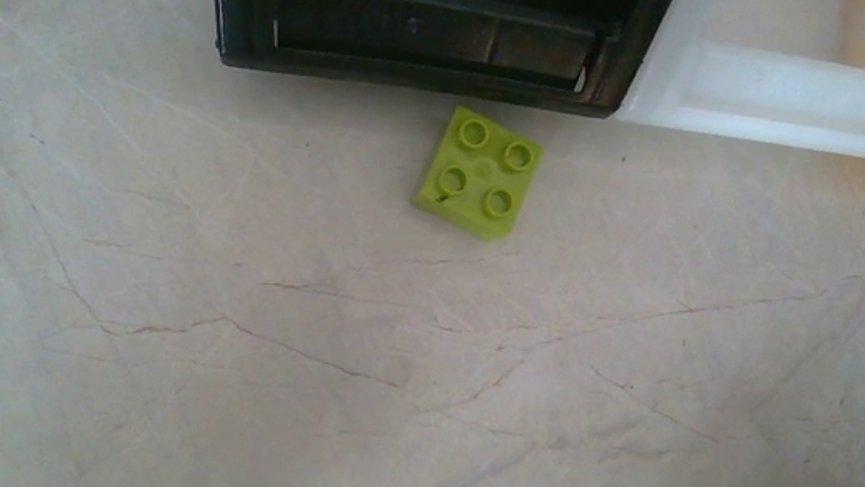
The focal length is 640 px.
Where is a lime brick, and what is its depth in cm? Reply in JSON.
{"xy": [479, 172], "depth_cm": 20.0}
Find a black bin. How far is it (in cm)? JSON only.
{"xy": [421, 34], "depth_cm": 17.7}
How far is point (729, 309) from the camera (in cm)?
24.2
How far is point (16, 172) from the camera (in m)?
0.188
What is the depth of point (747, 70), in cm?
19.4
